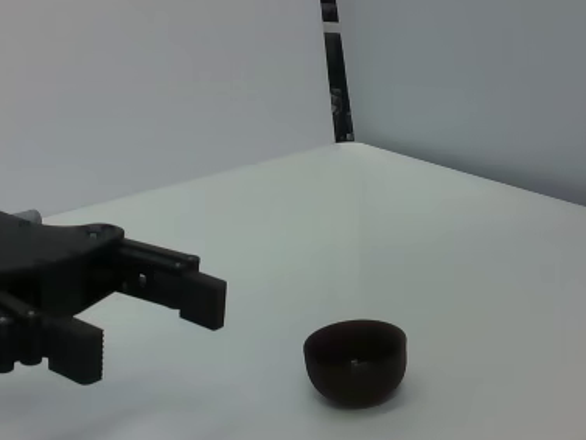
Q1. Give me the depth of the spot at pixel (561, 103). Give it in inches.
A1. about 27.9 in

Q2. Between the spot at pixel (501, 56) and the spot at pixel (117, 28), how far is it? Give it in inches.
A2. about 13.1 in

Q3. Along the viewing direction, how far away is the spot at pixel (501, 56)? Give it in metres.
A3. about 0.756 m

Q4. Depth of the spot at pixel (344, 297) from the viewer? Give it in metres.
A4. about 0.593 m

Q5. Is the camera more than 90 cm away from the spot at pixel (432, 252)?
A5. no

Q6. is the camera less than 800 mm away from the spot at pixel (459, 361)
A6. yes

